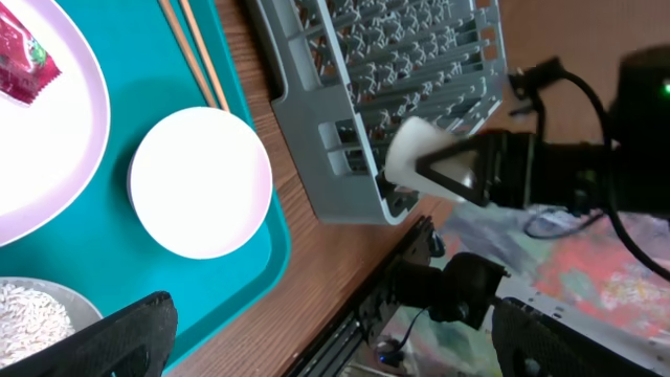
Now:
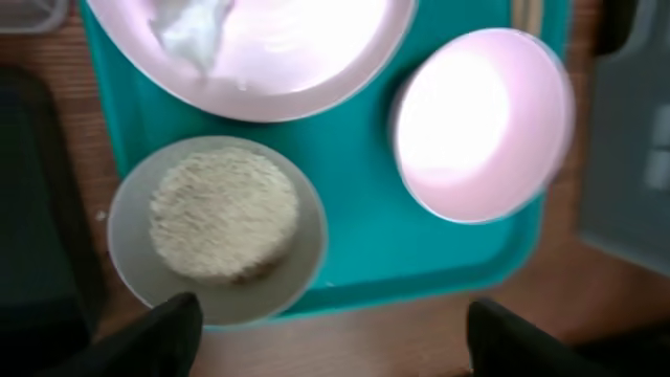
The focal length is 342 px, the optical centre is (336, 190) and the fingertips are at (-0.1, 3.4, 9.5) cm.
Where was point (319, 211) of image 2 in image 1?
[89, 304]
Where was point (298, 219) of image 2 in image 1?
[71, 323]
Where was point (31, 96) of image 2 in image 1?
out of view
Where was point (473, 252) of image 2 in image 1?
[253, 267]
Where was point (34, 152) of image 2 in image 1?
out of view
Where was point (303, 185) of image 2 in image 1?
[60, 291]
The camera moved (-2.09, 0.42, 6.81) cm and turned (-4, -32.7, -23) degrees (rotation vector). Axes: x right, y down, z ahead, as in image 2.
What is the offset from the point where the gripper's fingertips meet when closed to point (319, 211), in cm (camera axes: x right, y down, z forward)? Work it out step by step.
Same point in image 1: (89, 304)
Lens distortion: small, but there's too little parallax to triangulate reliably
Estimated depth ≈ 22.0 cm
Right of the camera = (x - centre x) × depth / focal length = (319 - 336) × 22.0 / 342 = -1.1 cm
Down from the camera = (y - centre y) × depth / focal length = (211 - 190) × 22.0 / 342 = 1.4 cm
From the fingertips = (right, down, depth) - fingertips = (-1.1, 1.4, 22.0) - (-0.1, 3.4, 9.5) = (-1.0, -2.0, 12.5) cm
Between the fingers? no
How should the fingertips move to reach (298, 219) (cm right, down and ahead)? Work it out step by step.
Same point in image 1: (71, 323)
Lens distortion: small, but there's too little parallax to triangulate reliably
Estimated depth ≈ 23.8 cm
Right of the camera = (x - centre x) × depth / focal length = (298 - 336) × 23.8 / 342 = -2.6 cm
Down from the camera = (y - centre y) × depth / focal length = (219 - 190) × 23.8 / 342 = 2.0 cm
From the fingertips = (right, down, depth) - fingertips = (-2.6, 2.0, 23.8) - (-0.1, 3.4, 9.5) = (-2.5, -1.4, 14.3) cm
Between the fingers? no
